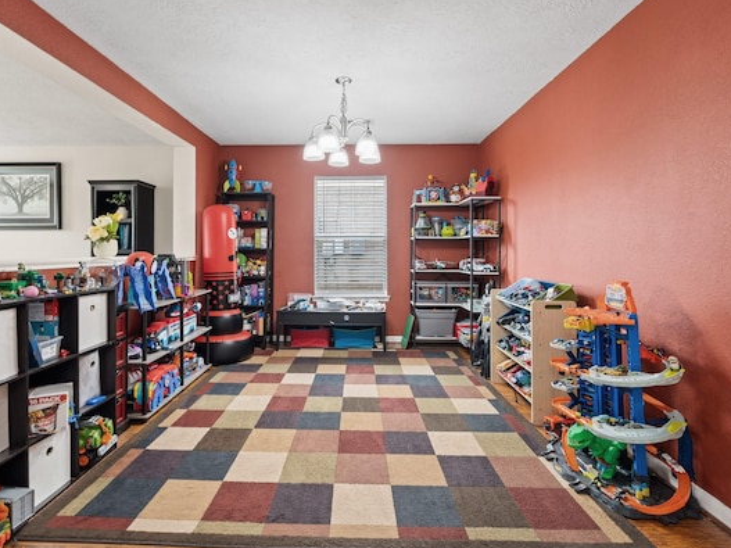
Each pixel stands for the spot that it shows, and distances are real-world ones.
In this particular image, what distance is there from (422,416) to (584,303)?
4.84 feet

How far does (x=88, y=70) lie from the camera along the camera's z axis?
288 centimetres

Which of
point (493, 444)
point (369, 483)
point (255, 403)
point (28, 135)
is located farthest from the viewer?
point (28, 135)

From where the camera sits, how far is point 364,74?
3483 millimetres

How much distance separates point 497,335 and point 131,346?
320 centimetres

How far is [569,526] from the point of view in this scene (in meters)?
2.06

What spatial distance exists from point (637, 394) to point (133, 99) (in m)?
4.07

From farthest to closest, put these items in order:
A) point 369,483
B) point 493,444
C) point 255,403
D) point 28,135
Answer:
point 28,135 → point 255,403 → point 493,444 → point 369,483

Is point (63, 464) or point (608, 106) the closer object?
point (63, 464)

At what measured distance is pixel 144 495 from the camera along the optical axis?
223 cm

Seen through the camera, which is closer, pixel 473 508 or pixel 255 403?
pixel 473 508

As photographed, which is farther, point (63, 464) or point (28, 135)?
point (28, 135)

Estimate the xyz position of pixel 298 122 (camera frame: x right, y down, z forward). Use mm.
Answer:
(-749, -1688, 4763)

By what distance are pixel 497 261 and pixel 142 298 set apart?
386 centimetres

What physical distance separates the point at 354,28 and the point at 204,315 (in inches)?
141

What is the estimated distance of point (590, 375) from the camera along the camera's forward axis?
227 centimetres

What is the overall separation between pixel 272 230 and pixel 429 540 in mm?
4507

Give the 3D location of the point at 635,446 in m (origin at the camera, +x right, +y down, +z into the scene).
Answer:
(1.35, 0.86, 2.22)

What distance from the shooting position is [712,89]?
2096mm

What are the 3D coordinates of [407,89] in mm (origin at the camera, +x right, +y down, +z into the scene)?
(365, -1645, 3841)

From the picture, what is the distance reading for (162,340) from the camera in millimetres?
3595

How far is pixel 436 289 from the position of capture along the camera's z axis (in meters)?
5.75

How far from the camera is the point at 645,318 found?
2583mm
